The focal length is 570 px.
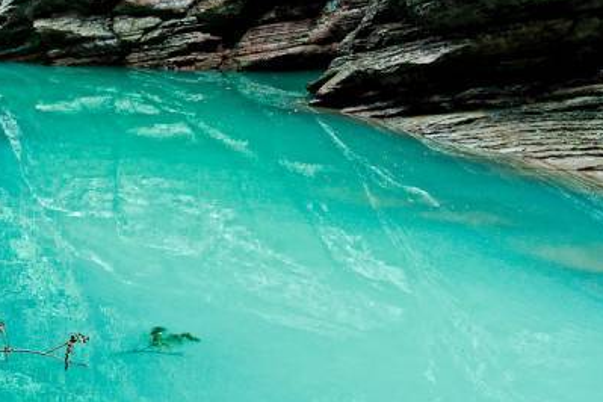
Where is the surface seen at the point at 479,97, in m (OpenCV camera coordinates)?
(2.37, -1.45, 8.54)

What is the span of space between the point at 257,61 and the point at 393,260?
33.2 ft

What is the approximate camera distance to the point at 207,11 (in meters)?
13.7

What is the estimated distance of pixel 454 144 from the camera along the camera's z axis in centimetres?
792

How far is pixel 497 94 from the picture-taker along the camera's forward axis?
8.45m

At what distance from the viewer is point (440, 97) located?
883 cm

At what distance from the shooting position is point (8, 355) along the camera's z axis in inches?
114

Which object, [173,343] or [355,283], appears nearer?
[173,343]

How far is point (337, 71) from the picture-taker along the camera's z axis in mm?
9827

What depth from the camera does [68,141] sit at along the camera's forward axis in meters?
7.56

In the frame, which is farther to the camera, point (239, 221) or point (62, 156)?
point (62, 156)

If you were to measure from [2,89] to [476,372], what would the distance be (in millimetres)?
10923

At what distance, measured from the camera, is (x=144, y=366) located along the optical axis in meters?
2.97

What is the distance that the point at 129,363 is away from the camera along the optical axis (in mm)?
2976

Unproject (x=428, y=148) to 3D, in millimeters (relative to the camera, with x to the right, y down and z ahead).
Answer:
(1526, -669, 7667)

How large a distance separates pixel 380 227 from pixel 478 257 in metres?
0.83

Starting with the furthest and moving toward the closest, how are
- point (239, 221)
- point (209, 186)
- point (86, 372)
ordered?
point (209, 186) → point (239, 221) → point (86, 372)

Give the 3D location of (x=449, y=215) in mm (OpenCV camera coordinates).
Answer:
(1258, 117, 5470)

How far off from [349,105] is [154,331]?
6900mm

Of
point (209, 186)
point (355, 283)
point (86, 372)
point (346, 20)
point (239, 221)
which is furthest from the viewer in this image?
point (346, 20)

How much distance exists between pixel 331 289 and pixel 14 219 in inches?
112

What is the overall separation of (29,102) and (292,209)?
7.01 meters

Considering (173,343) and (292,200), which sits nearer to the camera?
(173,343)
